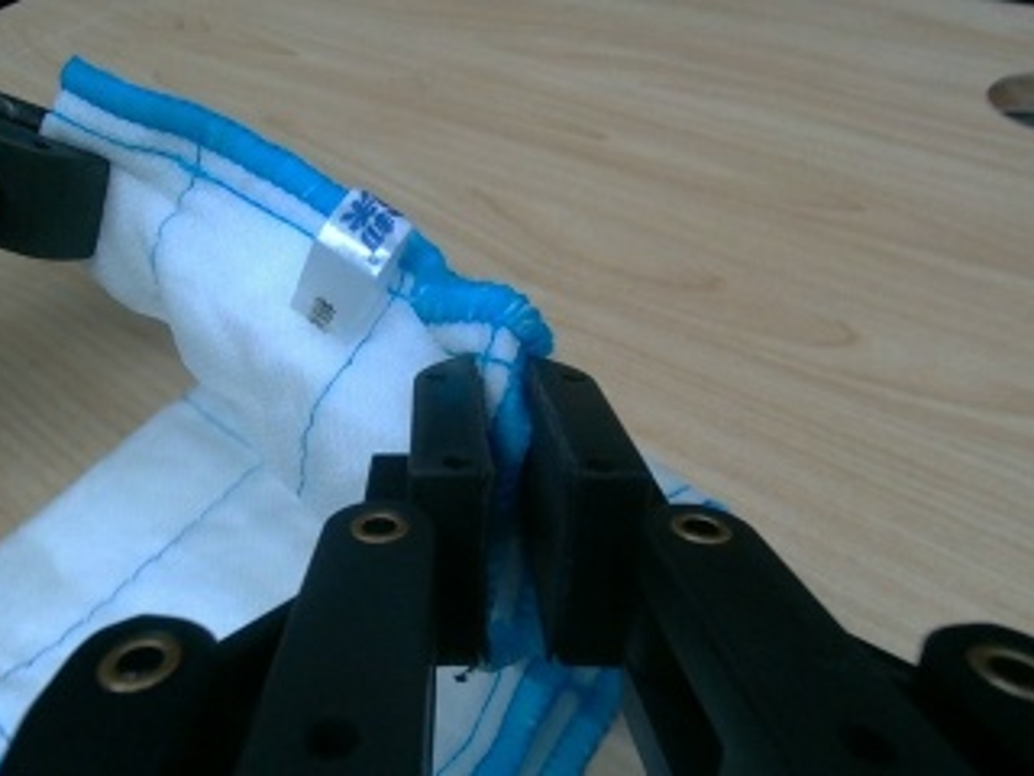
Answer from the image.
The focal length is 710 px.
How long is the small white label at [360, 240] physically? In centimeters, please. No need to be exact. It's 2 cm long.
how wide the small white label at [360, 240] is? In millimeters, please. Maybe 11 mm.
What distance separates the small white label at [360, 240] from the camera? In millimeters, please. 98 mm, roughly.
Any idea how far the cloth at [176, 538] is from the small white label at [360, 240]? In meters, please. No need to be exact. Straight line: 0.11 m.
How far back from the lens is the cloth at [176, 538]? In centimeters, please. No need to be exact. Depth: 18 cm.
